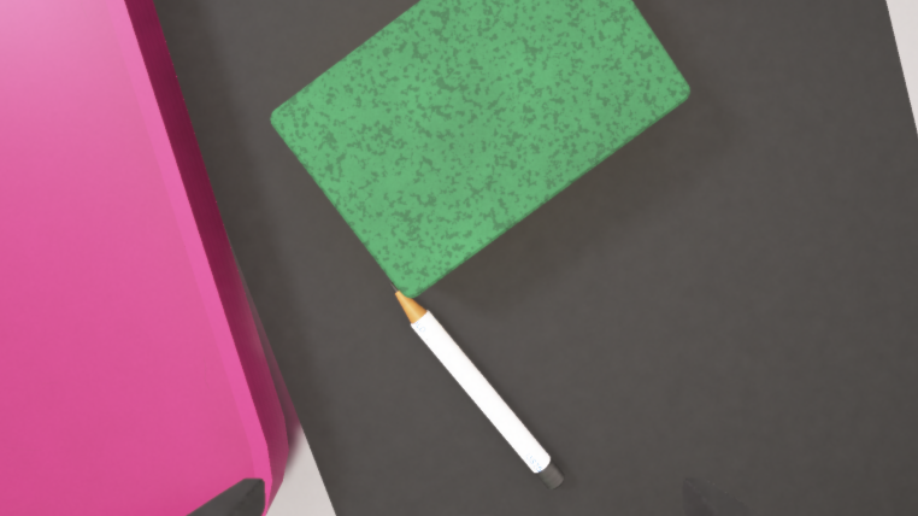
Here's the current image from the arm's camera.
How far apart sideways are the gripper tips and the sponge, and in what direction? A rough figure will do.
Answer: 2 mm right
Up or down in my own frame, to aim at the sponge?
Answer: up
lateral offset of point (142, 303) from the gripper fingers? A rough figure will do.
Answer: 116 mm left
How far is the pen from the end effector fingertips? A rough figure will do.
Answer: 99 mm
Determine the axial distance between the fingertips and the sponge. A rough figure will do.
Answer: 73 mm
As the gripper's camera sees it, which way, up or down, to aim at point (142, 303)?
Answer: up
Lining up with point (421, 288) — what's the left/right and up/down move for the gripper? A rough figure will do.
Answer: 16 mm left; 27 mm up
